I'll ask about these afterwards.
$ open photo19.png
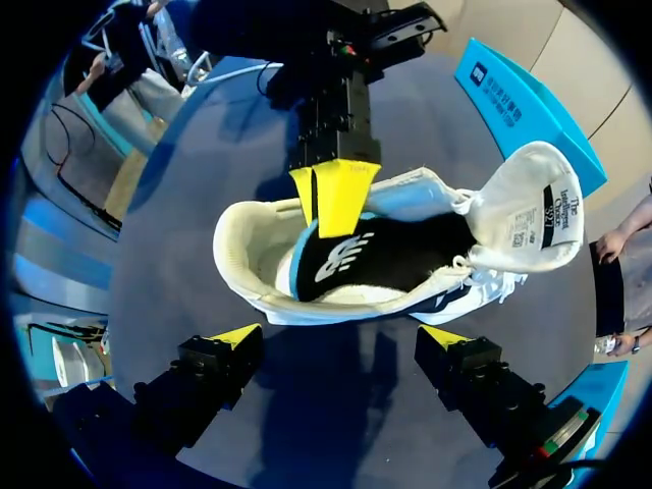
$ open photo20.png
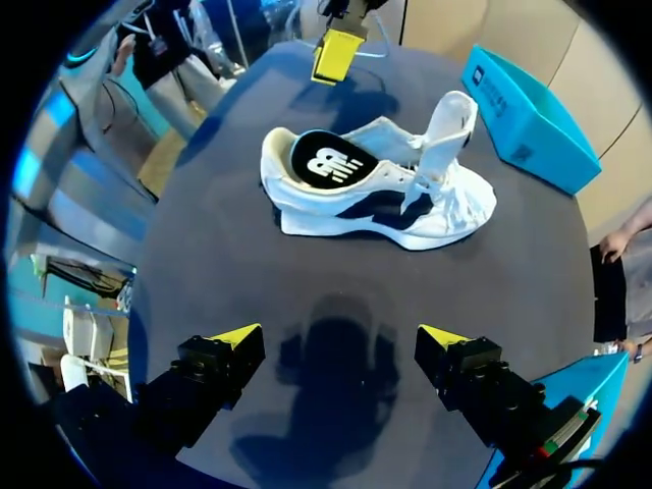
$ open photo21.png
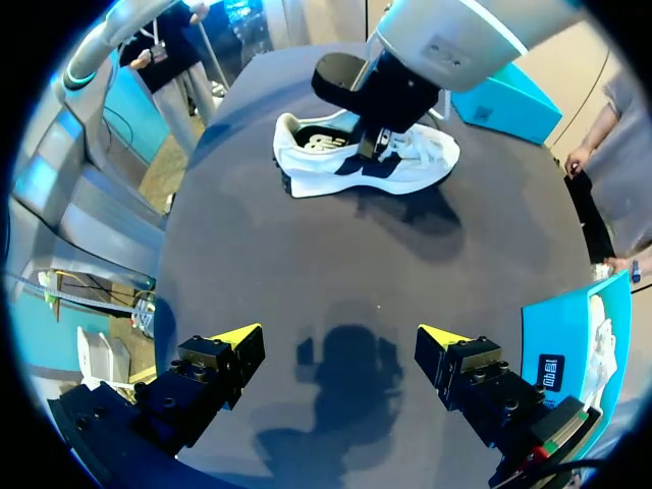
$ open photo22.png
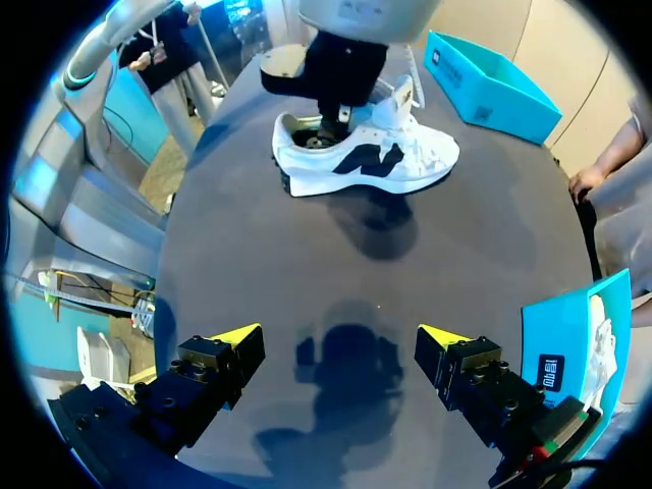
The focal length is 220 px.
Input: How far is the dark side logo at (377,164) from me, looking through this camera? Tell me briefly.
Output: Approximately 26.8 cm.
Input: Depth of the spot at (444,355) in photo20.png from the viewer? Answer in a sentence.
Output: It's about 7.4 cm away.
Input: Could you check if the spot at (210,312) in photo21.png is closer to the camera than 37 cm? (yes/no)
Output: yes
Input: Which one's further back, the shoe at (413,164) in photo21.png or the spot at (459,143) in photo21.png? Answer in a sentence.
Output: I'd go with the spot at (459,143) in photo21.png.
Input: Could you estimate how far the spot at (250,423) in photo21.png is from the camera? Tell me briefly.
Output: 21.9 cm.
